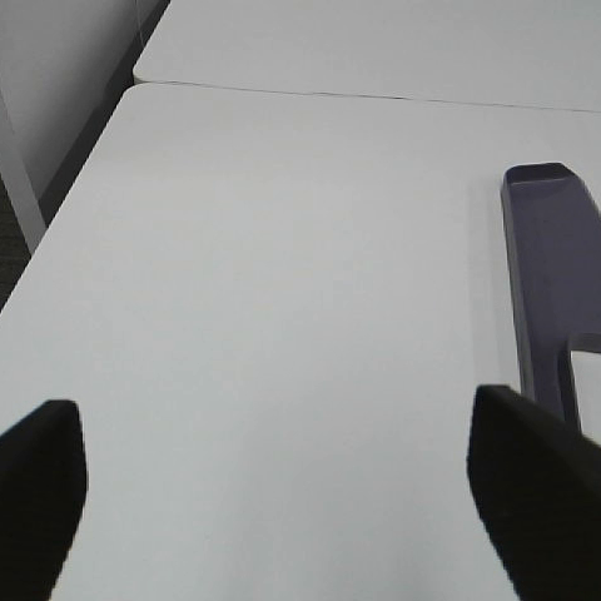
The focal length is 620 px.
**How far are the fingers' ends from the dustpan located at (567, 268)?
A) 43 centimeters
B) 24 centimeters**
A

